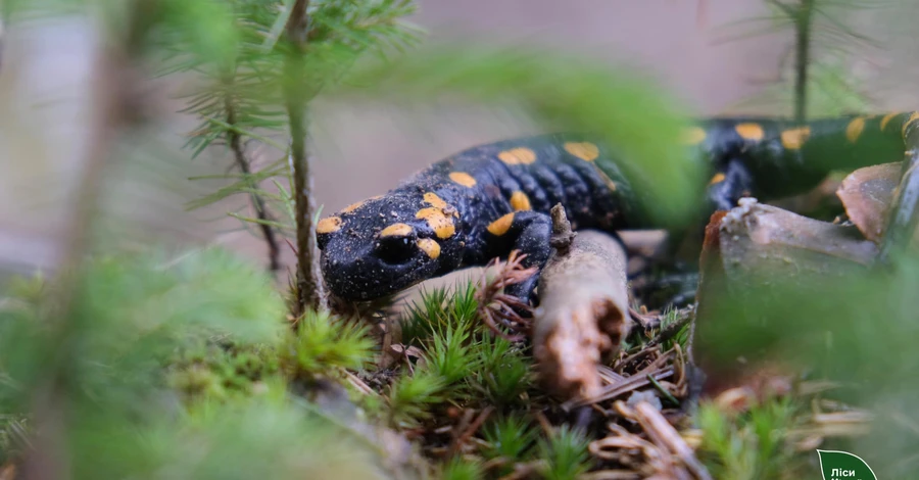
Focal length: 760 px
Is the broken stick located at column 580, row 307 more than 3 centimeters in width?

no

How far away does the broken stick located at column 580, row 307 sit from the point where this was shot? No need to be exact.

around 12 centimeters

